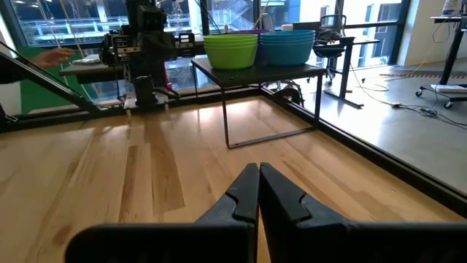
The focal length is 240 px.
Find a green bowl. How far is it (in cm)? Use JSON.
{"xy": [232, 58], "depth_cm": 52.1}
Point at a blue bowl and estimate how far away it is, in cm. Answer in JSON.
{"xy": [282, 55], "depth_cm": 49.9}
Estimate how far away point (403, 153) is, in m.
2.048
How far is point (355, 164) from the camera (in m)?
0.410
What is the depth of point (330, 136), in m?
0.509
